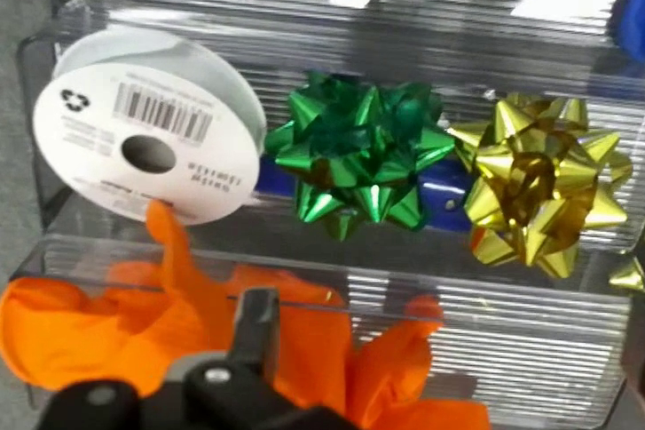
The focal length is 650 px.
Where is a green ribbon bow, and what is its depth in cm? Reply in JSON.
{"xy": [362, 139], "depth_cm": 22.7}
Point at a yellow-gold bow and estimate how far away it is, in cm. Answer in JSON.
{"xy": [547, 163], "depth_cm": 22.9}
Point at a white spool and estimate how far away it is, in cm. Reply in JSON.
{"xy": [149, 119], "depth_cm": 22.1}
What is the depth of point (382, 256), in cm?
26.7
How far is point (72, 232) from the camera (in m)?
0.26
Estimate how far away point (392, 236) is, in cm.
27.2
